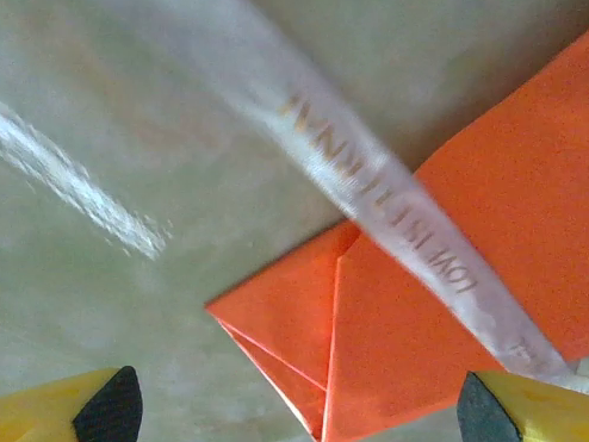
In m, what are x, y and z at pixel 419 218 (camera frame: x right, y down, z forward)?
(0.045, -0.001, 0.170)

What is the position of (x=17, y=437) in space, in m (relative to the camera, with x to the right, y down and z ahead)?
(-0.044, 0.034, 0.073)

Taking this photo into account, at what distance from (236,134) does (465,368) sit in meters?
0.163

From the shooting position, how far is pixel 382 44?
5.56 inches

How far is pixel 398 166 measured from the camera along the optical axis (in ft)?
0.545

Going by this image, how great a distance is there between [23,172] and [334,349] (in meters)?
0.136

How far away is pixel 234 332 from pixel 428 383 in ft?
0.329

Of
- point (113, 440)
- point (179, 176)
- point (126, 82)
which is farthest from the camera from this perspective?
point (179, 176)

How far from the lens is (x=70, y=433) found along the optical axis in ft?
0.229

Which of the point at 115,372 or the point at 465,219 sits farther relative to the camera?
the point at 465,219

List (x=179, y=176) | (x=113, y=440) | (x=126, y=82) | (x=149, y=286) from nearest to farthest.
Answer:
1. (x=113, y=440)
2. (x=126, y=82)
3. (x=179, y=176)
4. (x=149, y=286)

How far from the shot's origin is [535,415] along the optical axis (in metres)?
0.071

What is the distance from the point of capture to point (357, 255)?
6.79 inches

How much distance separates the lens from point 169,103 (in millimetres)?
133

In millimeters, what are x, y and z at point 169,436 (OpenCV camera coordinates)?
(-63, 109, 237)

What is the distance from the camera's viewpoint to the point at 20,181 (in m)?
0.134

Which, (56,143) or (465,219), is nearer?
(56,143)

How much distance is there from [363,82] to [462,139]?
39mm

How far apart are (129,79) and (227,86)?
2.7 centimetres

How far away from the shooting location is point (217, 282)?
0.597 feet

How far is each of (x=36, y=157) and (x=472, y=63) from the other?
0.139 metres

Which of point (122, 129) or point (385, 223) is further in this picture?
point (385, 223)

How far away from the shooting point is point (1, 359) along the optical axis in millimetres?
173
